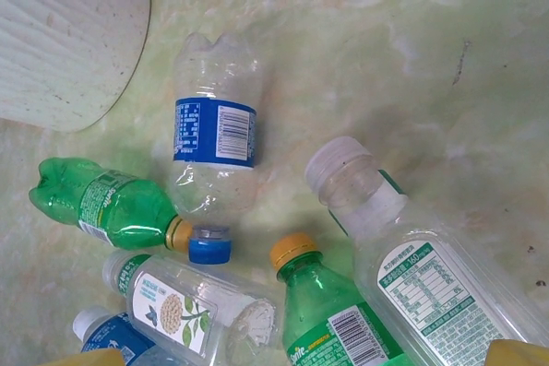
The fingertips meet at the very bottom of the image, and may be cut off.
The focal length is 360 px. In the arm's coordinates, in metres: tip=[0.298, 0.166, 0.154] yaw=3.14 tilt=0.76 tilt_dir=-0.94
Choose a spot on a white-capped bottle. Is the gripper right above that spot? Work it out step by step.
White-capped bottle: pixel (444, 300)
Spot straight below the gripper: (393, 323)
Error right in the image ≈ 0.023 m
Error up in the image ≈ 0.010 m
Image right, in the arm's axes = (cos(yaw), sin(yaw)) = (cos(3.14), sin(3.14)) = (-1.000, 0.002)
Image up, in the arm's axes = (-sin(yaw), cos(yaw)) = (-0.002, -1.000)
Move = error right × image right + error up × image up = 0.023 × (-1.000, 0.002) + 0.010 × (-0.002, -1.000) = (-0.023, -0.010) m
Goal = tip + move = (0.298, 0.166) + (-0.023, -0.010) = (0.275, 0.156) m
Length of the move = √((-0.023)² + (-0.010)²) = 0.025 m
Lined up (within 0.02 m)? 0.025 ≥ 0.02, so no
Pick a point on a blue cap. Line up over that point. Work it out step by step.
Blue cap: pixel (204, 251)
Spot straight below the gripper: (393, 323)
Error right in the image ≈ -0.136 m
Error up in the image ≈ 0.042 m
Image right, in the arm's axes = (cos(yaw), sin(yaw)) = (cos(3.14), sin(3.14)) = (-1.000, 0.002)
Image up, in the arm's axes = (-sin(yaw), cos(yaw)) = (-0.002, -1.000)
Move = error right × image right + error up × image up = -0.136 × (-1.000, 0.002) + 0.042 × (-0.002, -1.000) = (0.136, -0.042) m
Goal = tip + move = (0.298, 0.166) + (0.136, -0.042) = (0.434, 0.124) m
Length of the move = √(0.136² + (-0.042)²) = 0.142 m
Lined up before moving (within 0.02 m)? 0.142 ≥ 0.02, so no
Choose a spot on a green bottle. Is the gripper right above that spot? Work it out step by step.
Green bottle: pixel (124, 209)
Spot straight below the gripper: (393, 323)
Error right in the image ≈ -0.204 m
Error up in the image ≈ 0.077 m
Image right, in the arm's axes = (cos(yaw), sin(yaw)) = (cos(3.14), sin(3.14)) = (-1.000, 0.002)
Image up, in the arm's axes = (-sin(yaw), cos(yaw)) = (-0.002, -1.000)
Move = error right × image right + error up × image up = -0.204 × (-1.000, 0.002) + 0.077 × (-0.002, -1.000) = (0.204, -0.077) m
Goal = tip + move = (0.298, 0.166) + (0.204, -0.077) = (0.502, 0.089) m
Length of the move = √(0.204² + (-0.077)²) = 0.218 m
Lined up (within 0.02 m)? 0.218 ≥ 0.02, so no
